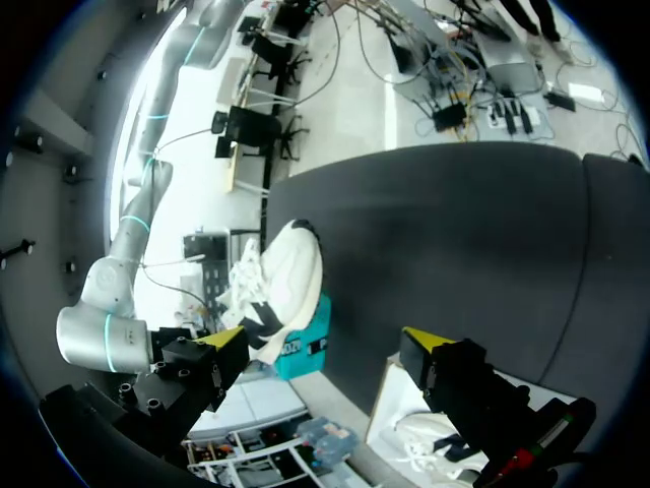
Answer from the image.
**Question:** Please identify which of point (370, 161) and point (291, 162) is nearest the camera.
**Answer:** point (370, 161)

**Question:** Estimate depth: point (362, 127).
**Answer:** 4.9 feet

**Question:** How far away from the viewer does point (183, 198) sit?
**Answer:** 8.3 feet

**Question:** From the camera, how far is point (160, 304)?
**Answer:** 8.5 feet

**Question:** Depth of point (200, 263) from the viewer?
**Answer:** 8.5 feet

